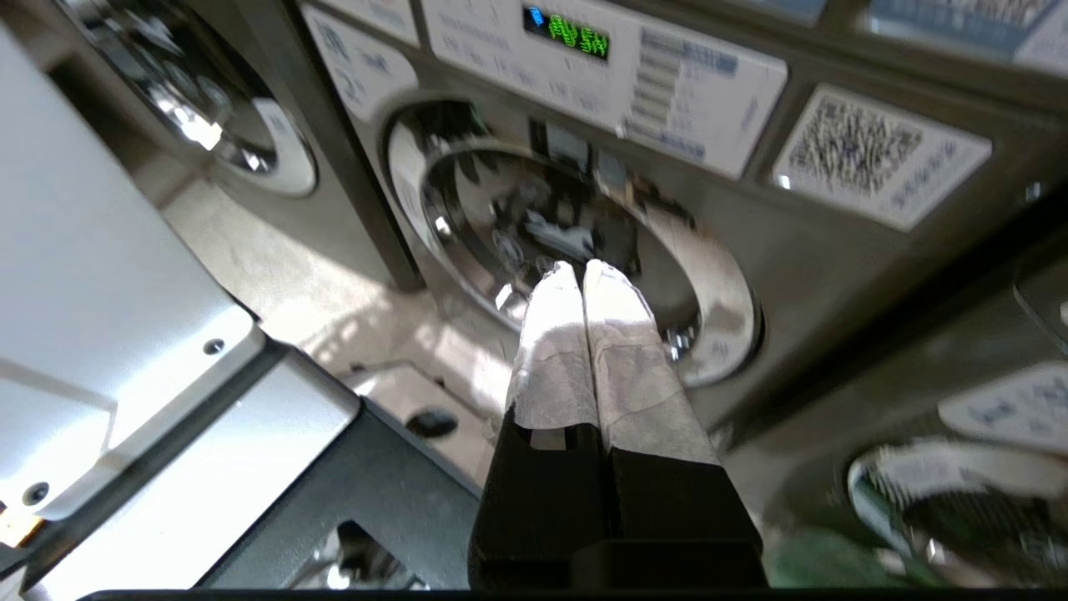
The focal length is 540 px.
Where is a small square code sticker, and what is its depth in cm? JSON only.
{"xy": [873, 159], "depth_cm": 34.0}
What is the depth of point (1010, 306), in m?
0.380
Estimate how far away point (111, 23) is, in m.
0.879
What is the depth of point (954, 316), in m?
0.435
